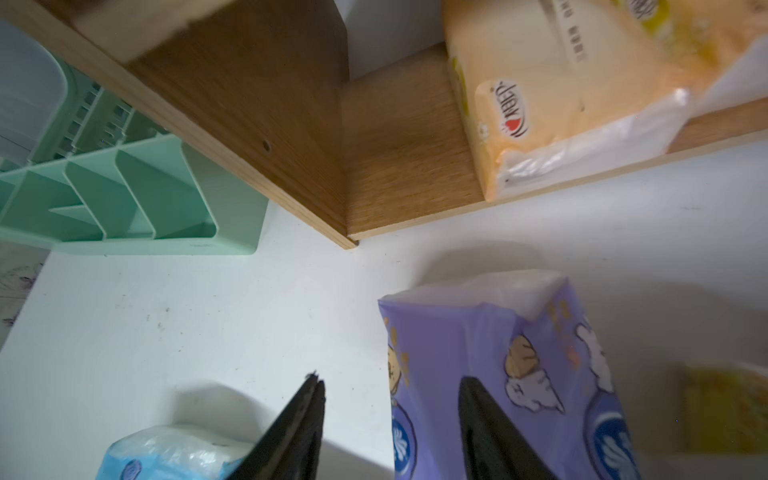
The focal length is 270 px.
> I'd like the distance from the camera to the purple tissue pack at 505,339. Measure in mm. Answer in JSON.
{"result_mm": 128}
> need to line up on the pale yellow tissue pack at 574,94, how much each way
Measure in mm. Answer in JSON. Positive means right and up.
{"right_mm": 86, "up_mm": 88}
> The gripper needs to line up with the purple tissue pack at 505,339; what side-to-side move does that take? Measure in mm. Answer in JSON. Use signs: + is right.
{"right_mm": 56}
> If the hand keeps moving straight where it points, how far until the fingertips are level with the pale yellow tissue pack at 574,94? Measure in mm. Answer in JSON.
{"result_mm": 76}
